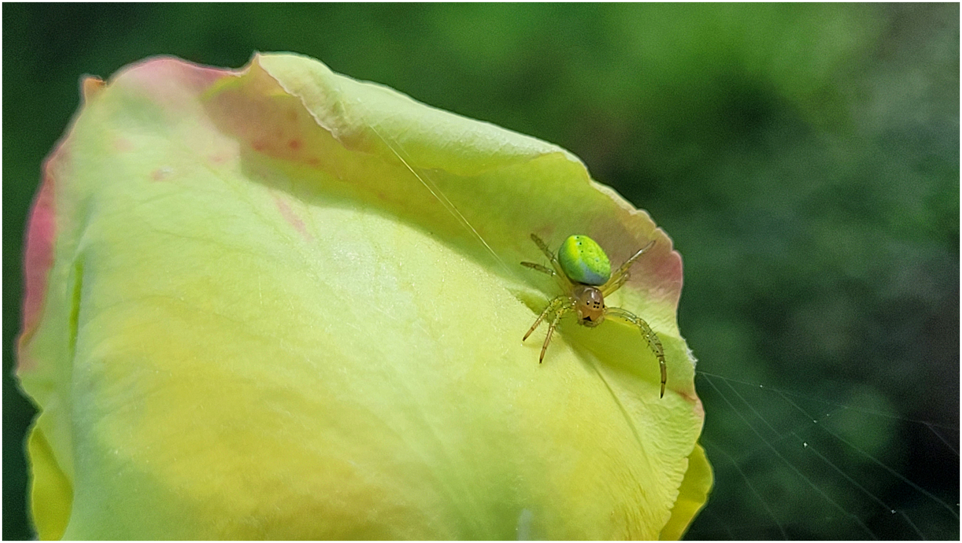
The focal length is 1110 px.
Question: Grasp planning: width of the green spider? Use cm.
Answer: 1.0 cm

